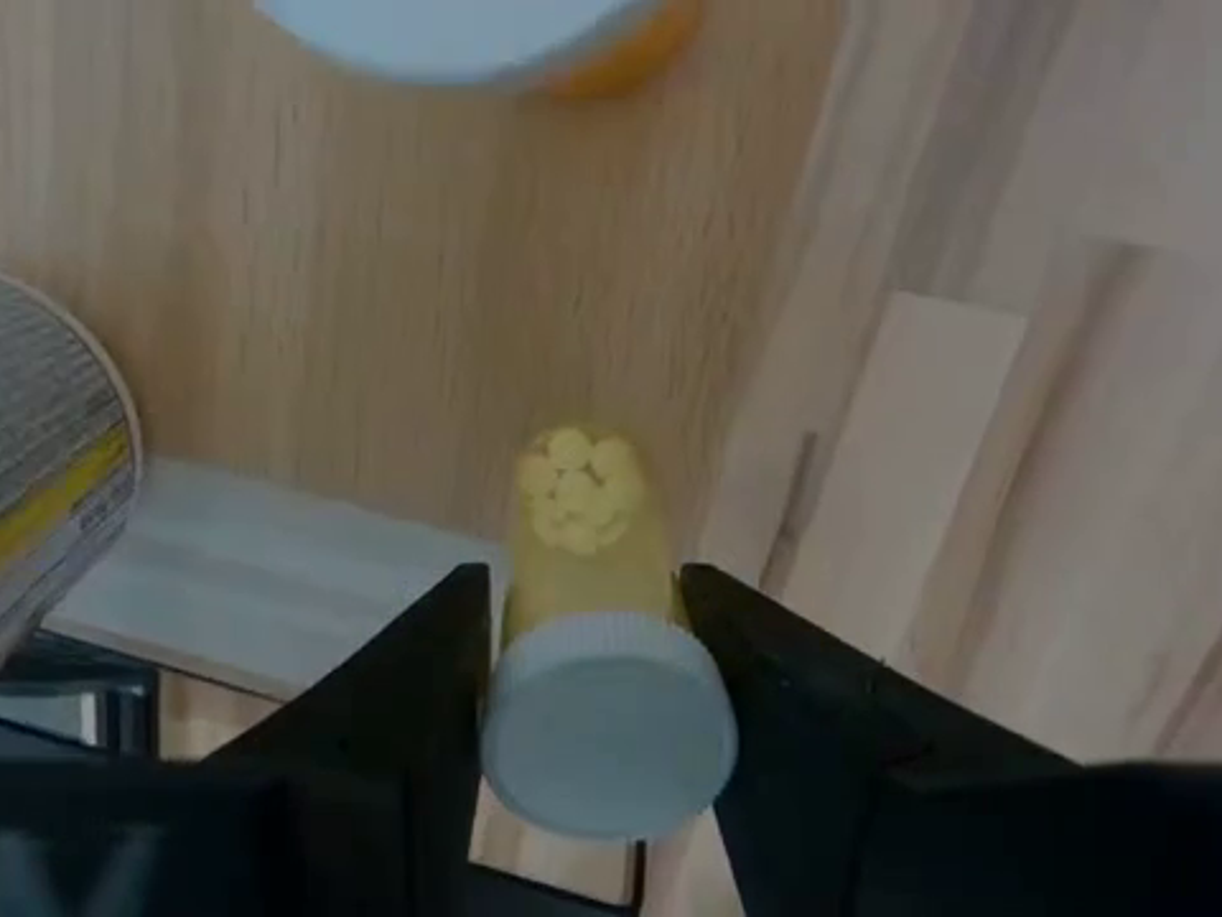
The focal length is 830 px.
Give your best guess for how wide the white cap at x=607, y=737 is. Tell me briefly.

The white cap at x=607, y=737: about 2.4 cm.

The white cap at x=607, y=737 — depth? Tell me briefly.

The camera is 8.0 cm from the white cap at x=607, y=737.

